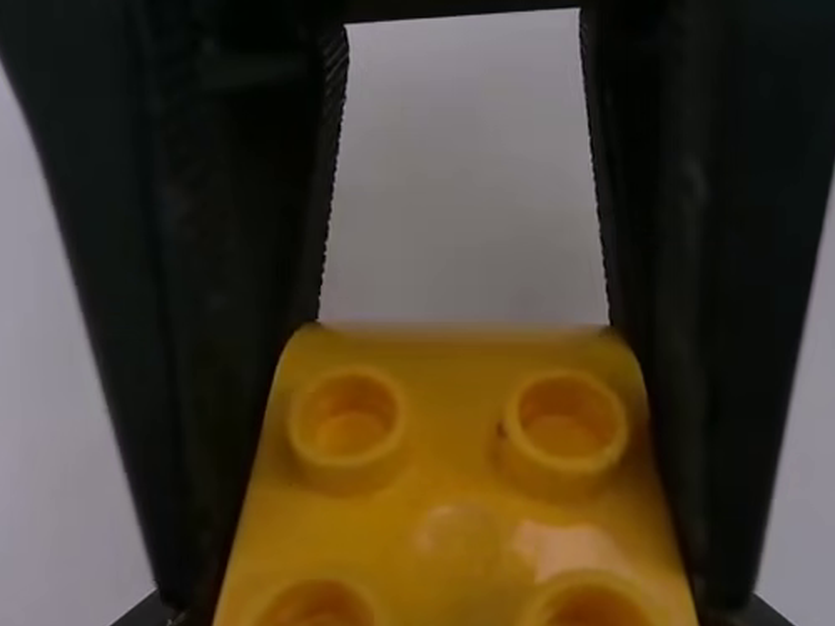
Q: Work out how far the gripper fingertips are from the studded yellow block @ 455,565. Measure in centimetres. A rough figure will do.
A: 4
